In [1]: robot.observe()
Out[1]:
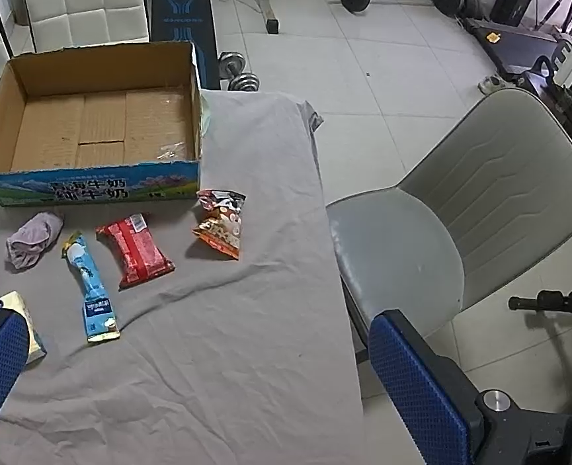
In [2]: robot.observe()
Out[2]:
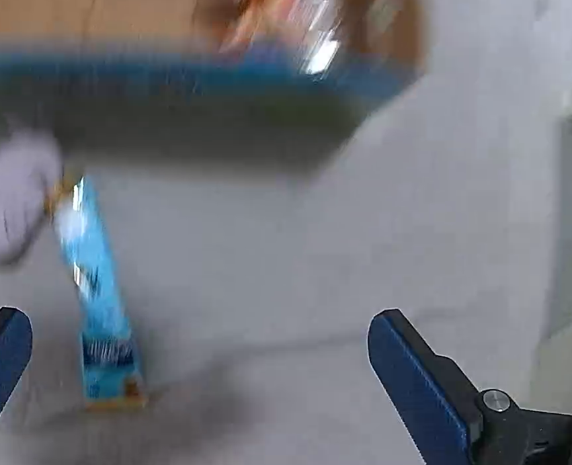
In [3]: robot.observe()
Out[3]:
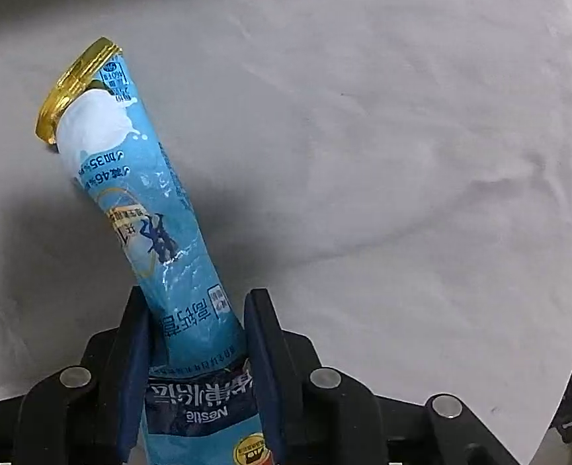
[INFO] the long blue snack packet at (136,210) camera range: 4.1 inches
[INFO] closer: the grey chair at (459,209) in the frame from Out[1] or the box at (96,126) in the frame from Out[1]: the box
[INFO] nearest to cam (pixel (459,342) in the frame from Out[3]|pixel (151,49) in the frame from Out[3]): pixel (151,49) in the frame from Out[3]
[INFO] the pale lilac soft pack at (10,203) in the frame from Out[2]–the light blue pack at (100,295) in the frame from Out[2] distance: 3.0 inches
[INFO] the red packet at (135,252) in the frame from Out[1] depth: 21.2 inches
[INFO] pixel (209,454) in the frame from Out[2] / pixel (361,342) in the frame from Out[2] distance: 4.6 inches
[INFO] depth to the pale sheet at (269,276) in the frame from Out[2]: 9.0 inches
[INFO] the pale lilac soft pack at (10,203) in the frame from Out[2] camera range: 7.6 inches
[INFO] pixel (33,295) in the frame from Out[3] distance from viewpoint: 5.5 inches
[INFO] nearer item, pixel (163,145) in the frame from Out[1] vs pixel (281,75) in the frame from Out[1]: pixel (163,145) in the frame from Out[1]
